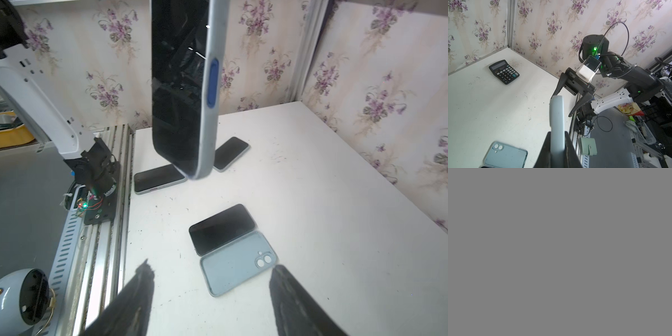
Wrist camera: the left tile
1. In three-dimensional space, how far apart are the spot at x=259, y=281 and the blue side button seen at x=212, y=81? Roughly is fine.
About 15 inches
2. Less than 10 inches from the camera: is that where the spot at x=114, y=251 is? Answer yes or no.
No
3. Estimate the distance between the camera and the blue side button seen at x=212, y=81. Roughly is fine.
About 4 inches
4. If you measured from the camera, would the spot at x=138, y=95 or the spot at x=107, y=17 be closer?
The spot at x=107, y=17
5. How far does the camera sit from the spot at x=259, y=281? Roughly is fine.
About 15 inches
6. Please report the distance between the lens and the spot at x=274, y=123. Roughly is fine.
About 29 inches
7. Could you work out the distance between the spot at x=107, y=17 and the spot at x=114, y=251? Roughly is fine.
About 24 inches
